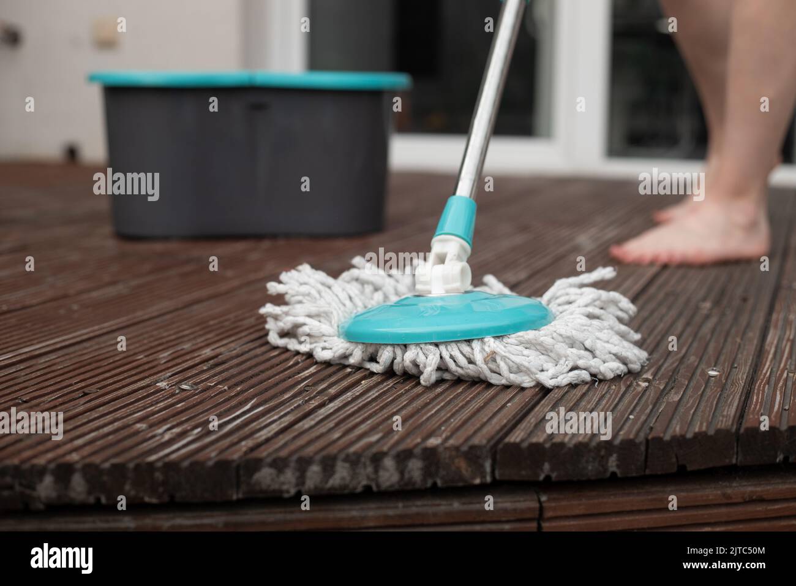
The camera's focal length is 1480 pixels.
[INFO] more distant: the grey plastic bucket @ x=249, y=152 or the mop head @ x=476, y=358: the grey plastic bucket
[INFO] range to the teal mop base @ x=446, y=318: 125 cm
[INFO] which farther pixel x=238, y=95 or the white plastic joint @ x=445, y=268: pixel x=238, y=95
[INFO] the teal bucket rim @ x=255, y=79 z distance from camera: 189 cm
[INFO] d(pixel x=293, y=122, the teal bucket rim @ x=255, y=79): 8 cm
[INFO] pixel x=293, y=122 depth (from camera): 192 cm
[INFO] Euclidean distance the white plastic joint @ x=445, y=268 to the teal mop base @ x=446, y=318: 8 cm
